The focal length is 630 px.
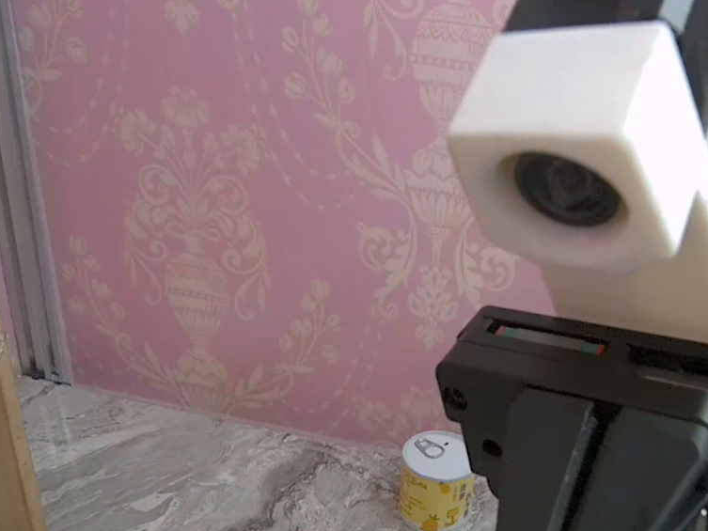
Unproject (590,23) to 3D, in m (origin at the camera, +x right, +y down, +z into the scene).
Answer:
(0.035, -0.033, 0.092)

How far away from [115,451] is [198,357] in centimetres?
15.9

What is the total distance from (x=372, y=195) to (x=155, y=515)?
361 mm

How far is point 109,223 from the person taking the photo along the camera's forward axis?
0.811 m

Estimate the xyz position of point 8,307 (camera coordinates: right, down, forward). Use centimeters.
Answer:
(-39.2, 5.4, 84.5)

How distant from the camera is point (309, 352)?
2.560 feet

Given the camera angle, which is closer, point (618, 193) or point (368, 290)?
point (618, 193)

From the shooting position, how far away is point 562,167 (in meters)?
0.101

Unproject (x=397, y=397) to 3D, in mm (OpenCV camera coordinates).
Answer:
(56, 150, 761)

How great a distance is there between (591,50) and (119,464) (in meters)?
0.689

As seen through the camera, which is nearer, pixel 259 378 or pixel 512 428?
pixel 512 428

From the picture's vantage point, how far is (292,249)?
29.39 inches

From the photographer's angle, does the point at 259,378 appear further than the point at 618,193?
Yes

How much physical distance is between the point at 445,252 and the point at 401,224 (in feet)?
0.177

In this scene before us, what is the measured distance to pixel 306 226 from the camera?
0.732 m

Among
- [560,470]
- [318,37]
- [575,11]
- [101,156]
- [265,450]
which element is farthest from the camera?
[101,156]

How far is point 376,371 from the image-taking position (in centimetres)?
75.9

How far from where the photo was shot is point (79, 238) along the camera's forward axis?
83.2 cm

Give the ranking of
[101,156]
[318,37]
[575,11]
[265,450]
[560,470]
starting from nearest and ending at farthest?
[575,11] → [560,470] → [318,37] → [265,450] → [101,156]

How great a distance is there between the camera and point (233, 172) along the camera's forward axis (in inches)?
29.16

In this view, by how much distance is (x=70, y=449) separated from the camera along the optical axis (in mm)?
709

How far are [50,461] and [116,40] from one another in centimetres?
40.4
